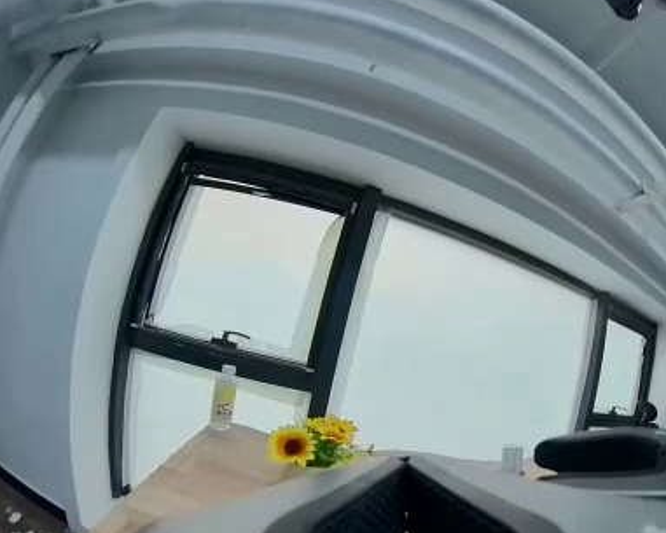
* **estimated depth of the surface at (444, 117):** 96.3 centimetres
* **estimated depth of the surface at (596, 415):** 96.6 centimetres
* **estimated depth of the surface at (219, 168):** 124.5 centimetres
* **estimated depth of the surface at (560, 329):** 115.6 centimetres
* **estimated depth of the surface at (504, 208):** 96.5 centimetres
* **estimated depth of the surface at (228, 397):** 72.6 centimetres
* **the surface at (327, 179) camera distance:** 124.9 centimetres
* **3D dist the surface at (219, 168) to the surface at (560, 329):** 201.9 centimetres
